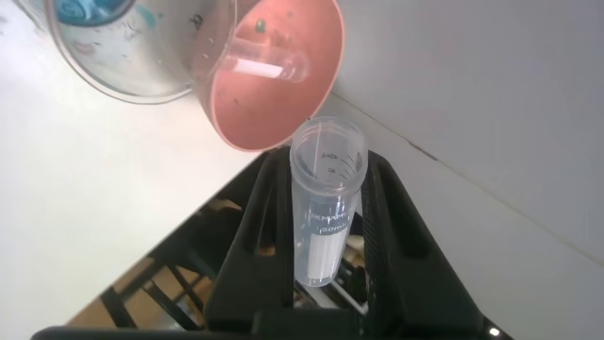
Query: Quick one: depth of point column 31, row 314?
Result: Roughly 31.2 centimetres.
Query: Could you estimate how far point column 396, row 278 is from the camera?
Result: Roughly 7.4 centimetres.
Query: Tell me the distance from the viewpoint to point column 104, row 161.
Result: Roughly 26.9 centimetres.
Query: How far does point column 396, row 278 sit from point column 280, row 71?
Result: Roughly 26.0 centimetres.
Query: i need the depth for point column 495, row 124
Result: Roughly 30.5 centimetres.
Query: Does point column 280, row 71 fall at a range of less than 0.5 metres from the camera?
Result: Yes.
